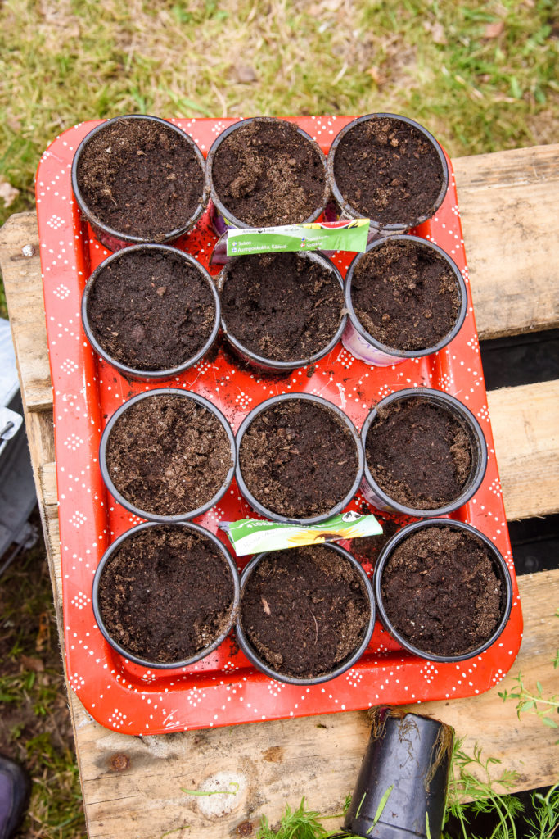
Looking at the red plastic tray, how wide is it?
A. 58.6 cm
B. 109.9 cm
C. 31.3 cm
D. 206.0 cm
C.
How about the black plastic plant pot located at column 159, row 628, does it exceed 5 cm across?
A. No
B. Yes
B.
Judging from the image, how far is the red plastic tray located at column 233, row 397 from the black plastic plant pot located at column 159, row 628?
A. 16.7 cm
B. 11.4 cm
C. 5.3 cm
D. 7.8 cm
A.
